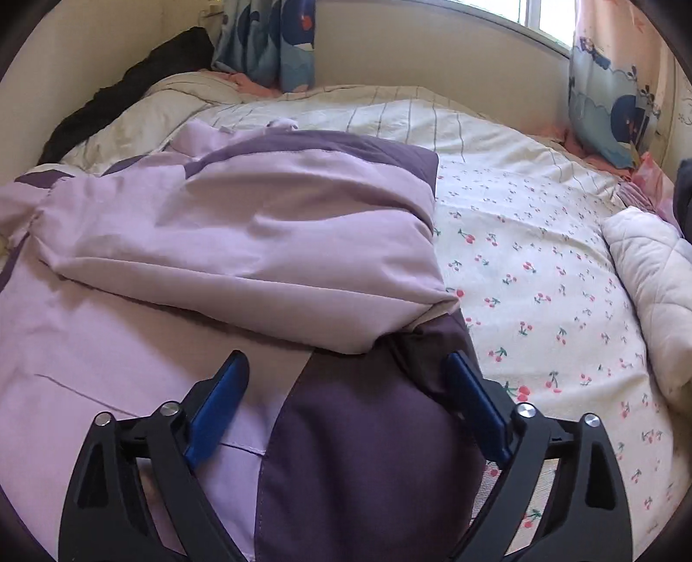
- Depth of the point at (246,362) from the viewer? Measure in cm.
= 10.2
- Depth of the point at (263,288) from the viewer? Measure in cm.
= 10.6
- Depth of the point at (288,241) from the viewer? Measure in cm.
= 12.9
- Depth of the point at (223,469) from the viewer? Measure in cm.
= 7.4
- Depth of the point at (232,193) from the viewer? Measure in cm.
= 15.7
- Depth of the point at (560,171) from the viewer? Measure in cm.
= 40.4
